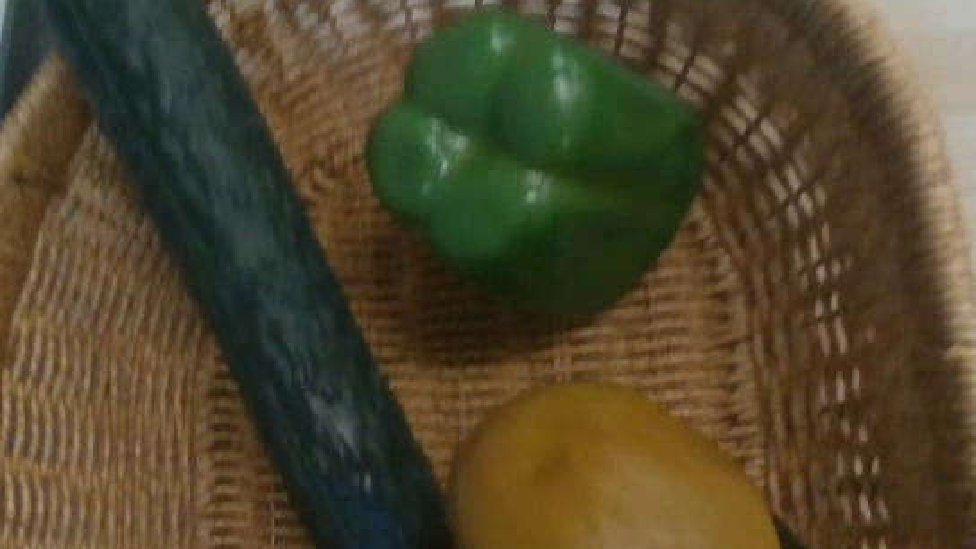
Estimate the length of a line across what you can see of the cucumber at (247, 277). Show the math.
Actual span: about 3.4 cm
Endpoints: (198, 302), (319, 242)
Span in pixels = sqrt((319 - 198)^2 + (302 - 242)^2) = 135 px
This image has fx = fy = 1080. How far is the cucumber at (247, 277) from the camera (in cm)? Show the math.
Distance = focal length * actual span / span in pixels = 1080 * 3.4 / 135 = 27.2 cm
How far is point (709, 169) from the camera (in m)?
0.302
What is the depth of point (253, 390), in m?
0.267
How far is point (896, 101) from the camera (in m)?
0.236
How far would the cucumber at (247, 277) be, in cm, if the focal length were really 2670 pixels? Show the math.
Distance = focal length * actual span / span in pixels = 2670 * 3.4 / 135 = 67.2 cm
